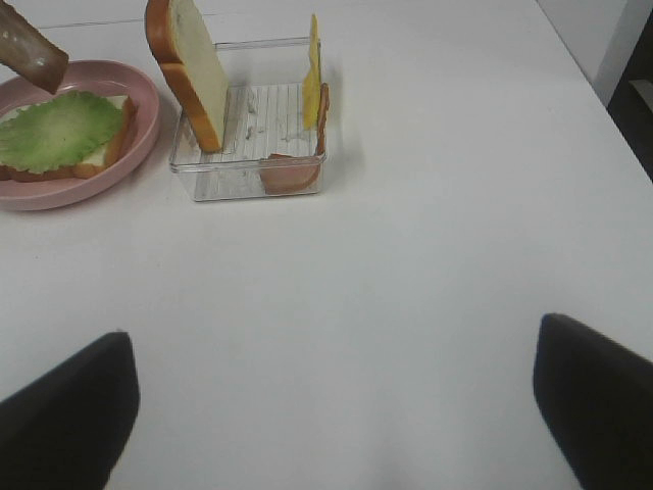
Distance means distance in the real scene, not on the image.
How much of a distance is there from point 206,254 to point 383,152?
0.191m

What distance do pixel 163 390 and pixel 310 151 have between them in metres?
0.253

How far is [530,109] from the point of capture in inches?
20.22

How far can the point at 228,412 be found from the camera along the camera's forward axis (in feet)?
1.100

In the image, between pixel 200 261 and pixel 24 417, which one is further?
pixel 200 261

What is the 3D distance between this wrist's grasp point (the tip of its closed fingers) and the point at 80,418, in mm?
52

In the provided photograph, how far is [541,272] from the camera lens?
391 millimetres

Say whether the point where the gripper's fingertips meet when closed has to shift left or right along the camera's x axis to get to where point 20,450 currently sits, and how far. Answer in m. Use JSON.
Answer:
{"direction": "left", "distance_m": 0.046}

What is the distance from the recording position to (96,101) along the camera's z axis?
522mm

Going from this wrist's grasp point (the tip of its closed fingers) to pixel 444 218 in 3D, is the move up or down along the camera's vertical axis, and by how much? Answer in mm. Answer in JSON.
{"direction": "up", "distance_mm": 37}

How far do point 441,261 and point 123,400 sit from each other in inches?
12.58

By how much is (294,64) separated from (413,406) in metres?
0.380

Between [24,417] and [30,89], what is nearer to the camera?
[24,417]

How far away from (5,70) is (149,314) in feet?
1.377

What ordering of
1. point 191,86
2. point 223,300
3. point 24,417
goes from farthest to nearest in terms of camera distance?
point 191,86
point 223,300
point 24,417

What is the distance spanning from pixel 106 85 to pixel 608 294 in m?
0.527

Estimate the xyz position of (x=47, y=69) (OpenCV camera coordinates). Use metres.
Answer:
(-0.225, -0.126, 0.416)

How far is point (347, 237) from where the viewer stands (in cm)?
42.3

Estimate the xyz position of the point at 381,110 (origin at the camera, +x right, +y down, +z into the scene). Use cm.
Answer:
(5.7, -11.9, 52.7)

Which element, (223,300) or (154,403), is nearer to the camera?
(154,403)

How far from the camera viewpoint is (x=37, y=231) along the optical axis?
0.448 meters

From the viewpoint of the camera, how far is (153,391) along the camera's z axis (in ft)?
1.141

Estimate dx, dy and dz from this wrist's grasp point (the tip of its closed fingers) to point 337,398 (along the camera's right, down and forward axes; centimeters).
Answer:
(0.7, 8.2, 21.6)

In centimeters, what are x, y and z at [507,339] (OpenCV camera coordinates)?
(12.6, 7.9, 35.7)

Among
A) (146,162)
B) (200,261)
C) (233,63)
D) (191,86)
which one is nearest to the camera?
(200,261)

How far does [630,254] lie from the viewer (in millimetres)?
396

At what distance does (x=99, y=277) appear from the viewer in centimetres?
41.3
